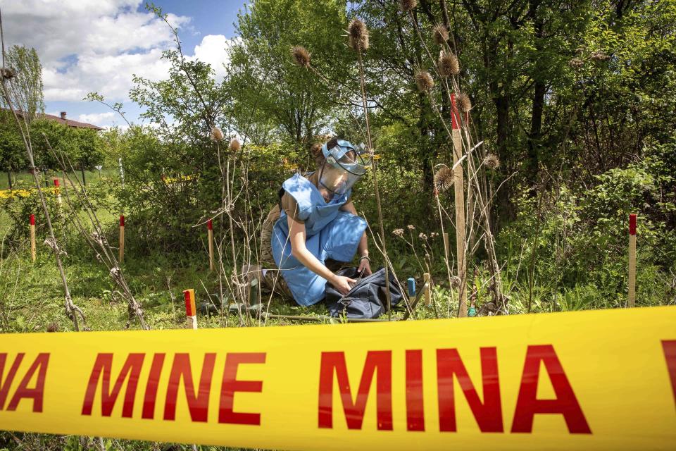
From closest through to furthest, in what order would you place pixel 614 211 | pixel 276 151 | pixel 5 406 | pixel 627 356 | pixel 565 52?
pixel 627 356
pixel 5 406
pixel 614 211
pixel 565 52
pixel 276 151

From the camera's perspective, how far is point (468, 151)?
1.71 metres

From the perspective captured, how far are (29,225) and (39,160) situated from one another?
1506 millimetres

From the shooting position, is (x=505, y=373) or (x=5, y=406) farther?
(x=5, y=406)

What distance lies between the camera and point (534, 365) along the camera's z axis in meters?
1.05

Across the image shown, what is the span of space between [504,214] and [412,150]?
4.63 ft

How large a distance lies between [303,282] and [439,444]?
2.79 metres

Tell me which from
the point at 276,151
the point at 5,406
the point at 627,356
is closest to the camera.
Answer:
the point at 627,356

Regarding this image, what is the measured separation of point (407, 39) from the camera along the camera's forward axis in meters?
5.50

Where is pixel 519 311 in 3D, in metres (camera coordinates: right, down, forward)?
(1.23, 0.59, 3.07)

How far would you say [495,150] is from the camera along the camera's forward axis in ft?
17.0

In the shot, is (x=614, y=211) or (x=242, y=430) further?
(x=614, y=211)

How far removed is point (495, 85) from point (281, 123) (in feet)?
27.2

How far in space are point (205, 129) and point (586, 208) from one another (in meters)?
4.61

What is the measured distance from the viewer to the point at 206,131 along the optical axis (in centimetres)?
604

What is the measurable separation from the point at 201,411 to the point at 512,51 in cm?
492

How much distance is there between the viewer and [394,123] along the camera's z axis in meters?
6.16

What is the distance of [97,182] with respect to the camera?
21.5ft

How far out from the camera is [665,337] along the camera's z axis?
1035 mm

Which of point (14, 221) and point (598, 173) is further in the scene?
point (14, 221)

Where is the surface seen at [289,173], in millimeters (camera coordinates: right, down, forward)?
(-690, -730, 6363)

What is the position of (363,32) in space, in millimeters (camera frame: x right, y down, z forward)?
(101, -753, 1766)

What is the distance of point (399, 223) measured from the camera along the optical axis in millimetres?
6184
